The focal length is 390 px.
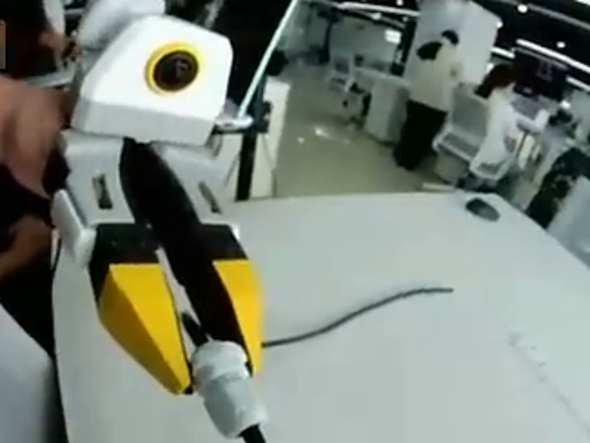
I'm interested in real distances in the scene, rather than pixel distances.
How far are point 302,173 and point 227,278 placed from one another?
2740 millimetres

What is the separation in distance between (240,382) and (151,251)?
6.1cm

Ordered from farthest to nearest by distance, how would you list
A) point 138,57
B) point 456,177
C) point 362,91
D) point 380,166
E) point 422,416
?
point 362,91 → point 380,166 → point 456,177 → point 422,416 → point 138,57

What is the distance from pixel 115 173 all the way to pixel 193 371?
96 mm

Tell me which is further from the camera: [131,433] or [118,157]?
[131,433]

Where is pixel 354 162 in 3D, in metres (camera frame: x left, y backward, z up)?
(-0.517, -3.290, 0.520)

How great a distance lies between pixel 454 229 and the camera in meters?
0.786

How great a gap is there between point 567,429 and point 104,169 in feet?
1.837

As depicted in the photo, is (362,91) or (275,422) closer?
(275,422)

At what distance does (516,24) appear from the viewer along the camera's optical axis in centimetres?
421.3

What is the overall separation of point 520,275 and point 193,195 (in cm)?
72.0

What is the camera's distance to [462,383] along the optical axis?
15.70 inches

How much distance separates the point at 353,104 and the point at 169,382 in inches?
182.21

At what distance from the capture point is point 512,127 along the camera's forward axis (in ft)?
8.568

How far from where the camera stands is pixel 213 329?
0.145m

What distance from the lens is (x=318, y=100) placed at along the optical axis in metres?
4.759

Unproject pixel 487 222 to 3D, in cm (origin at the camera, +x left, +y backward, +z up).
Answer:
(-47.9, -87.8, 1.5)

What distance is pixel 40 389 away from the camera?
0.933ft

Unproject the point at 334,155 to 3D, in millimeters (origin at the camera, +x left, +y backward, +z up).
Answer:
(-349, -3326, 585)

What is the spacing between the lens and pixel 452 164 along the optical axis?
2.846 m

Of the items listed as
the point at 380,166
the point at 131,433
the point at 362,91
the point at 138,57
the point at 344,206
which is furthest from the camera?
the point at 362,91

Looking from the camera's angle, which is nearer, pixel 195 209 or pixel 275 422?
pixel 195 209

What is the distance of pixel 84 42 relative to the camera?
153 millimetres
